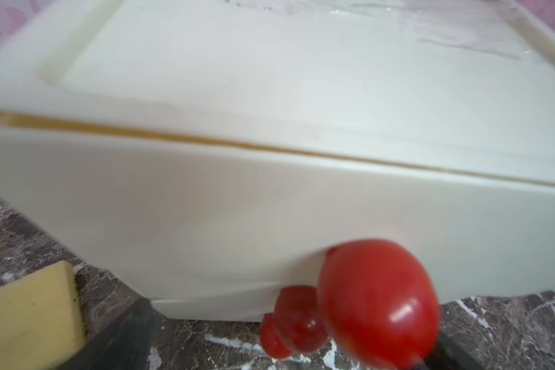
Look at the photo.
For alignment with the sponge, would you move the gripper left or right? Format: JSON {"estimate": "left"}
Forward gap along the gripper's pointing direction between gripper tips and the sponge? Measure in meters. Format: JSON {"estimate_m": 0.046}
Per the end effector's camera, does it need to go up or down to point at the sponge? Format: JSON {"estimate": "down"}
